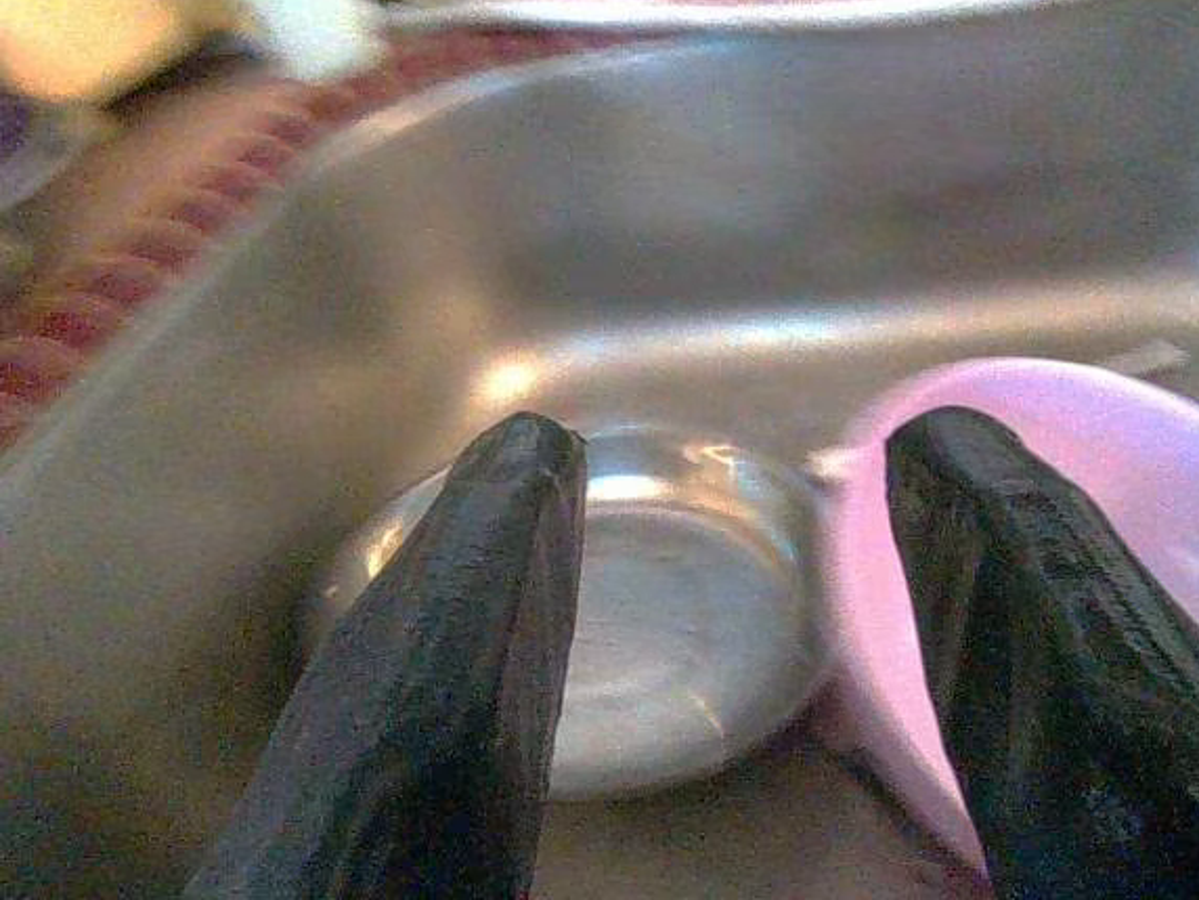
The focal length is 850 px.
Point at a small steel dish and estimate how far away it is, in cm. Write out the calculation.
Pixel: (671, 628)
Edge pixels: (681, 779), (719, 441)
Apparent span = √((719 - 681)² + (779 - 441)²) = 340 px
Actual span ≈ 11.2 cm
Depth = focal length · actual span / apparent span = 850 · 11.2 / 340 = 28.0 cm
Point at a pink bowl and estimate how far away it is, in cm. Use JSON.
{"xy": [1197, 519], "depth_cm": 22.7}
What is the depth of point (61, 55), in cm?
28.1
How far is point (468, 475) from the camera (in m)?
0.082
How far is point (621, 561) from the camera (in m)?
0.298
